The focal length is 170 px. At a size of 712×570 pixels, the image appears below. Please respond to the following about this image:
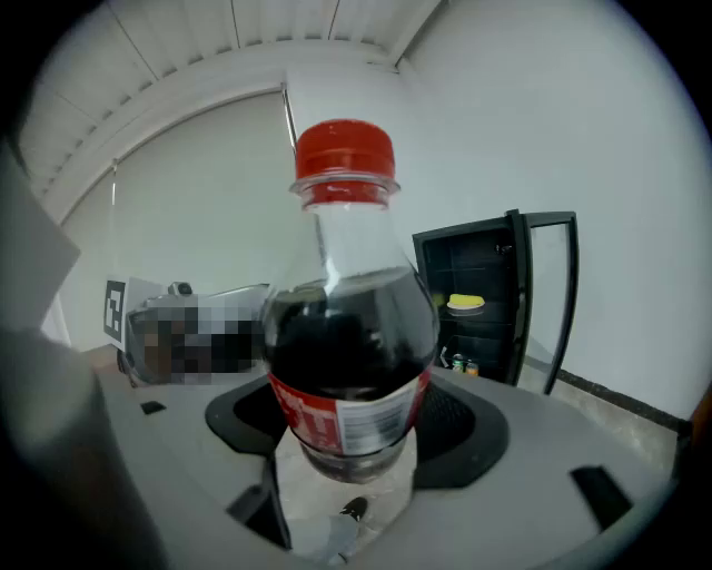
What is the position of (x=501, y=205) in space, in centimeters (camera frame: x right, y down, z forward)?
(90.6, -48.9, 81.1)

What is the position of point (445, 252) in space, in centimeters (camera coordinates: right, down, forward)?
(44.0, -15.4, 77.4)

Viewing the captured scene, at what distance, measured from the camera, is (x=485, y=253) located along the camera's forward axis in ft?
2.19

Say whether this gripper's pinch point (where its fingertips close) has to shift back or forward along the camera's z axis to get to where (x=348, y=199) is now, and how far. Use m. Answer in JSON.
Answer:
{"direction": "back", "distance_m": 0.048}

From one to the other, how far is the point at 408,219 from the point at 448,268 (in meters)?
0.45

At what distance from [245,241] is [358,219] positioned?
4.153 feet

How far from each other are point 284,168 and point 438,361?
62.66 inches

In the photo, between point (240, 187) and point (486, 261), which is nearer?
point (486, 261)

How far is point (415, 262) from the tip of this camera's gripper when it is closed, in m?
1.08

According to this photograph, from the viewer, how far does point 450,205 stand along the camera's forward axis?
41.56 inches

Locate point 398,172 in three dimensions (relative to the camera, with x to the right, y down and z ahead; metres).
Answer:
(0.279, -0.743, 0.990)

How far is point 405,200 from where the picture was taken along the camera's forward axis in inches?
40.51

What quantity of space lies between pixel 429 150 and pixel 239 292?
58.42 inches

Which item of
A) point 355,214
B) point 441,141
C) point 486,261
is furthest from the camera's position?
point 441,141

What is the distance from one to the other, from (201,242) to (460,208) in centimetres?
180.6

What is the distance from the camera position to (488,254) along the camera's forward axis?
2.148 ft

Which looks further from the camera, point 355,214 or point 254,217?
point 254,217

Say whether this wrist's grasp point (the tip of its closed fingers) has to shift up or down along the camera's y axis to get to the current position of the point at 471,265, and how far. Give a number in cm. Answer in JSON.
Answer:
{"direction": "up", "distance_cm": 14.0}

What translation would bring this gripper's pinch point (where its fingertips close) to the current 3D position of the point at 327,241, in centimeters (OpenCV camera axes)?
(-0.4, -6.9, -4.6)

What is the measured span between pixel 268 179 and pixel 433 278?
4.143ft

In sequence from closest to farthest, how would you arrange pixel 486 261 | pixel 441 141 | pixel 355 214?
pixel 355 214
pixel 486 261
pixel 441 141

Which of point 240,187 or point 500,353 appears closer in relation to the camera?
point 500,353

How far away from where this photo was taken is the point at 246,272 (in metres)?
1.05

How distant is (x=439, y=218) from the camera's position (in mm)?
1108

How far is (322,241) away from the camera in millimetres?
61

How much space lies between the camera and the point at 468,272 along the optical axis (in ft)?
2.48

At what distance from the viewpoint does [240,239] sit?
1013mm
